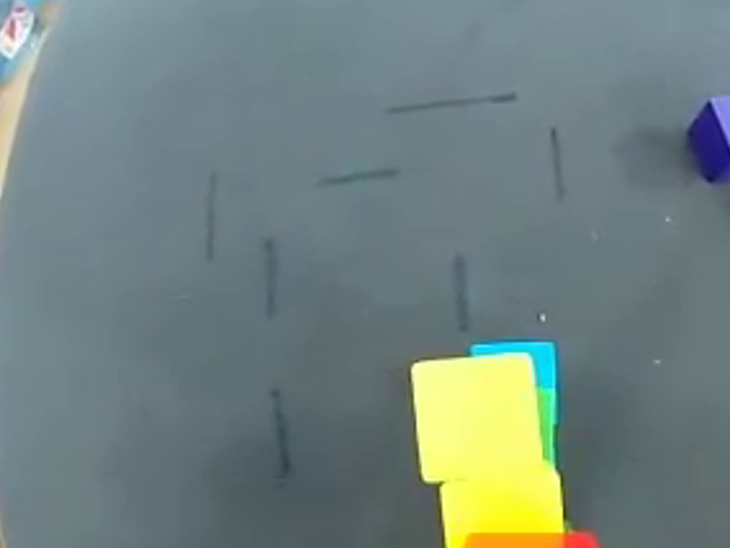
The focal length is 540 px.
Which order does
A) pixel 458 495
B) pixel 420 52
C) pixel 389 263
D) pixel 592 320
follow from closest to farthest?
pixel 458 495
pixel 592 320
pixel 389 263
pixel 420 52

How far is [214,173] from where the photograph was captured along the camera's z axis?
26.5 centimetres

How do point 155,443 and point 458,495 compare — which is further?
point 155,443

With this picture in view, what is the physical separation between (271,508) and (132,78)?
0.841 feet

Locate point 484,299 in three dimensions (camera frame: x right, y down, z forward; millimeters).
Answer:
(49, 10, 220)

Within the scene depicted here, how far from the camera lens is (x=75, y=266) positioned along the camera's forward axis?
10.87 inches

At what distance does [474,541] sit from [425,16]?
247mm

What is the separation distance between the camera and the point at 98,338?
0.262 meters

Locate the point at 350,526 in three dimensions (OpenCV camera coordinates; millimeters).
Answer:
(-10, 104, 212)

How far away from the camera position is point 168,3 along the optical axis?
1.019 feet

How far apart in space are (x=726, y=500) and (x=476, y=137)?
197 mm

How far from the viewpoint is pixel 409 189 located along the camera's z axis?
0.239m

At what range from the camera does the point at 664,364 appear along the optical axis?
0.197 m

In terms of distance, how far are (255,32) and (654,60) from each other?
0.212 meters

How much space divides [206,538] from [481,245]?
0.183m

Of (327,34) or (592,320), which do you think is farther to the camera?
(327,34)

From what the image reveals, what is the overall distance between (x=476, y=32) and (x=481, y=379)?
196mm

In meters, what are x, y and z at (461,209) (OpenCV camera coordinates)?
(0.041, -0.028, 0.232)

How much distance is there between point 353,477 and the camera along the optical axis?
21.7cm

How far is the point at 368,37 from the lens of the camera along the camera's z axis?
26.5cm

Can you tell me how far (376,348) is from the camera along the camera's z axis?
0.742ft

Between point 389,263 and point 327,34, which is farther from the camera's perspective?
point 327,34

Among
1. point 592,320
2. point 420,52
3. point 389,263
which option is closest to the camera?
point 592,320
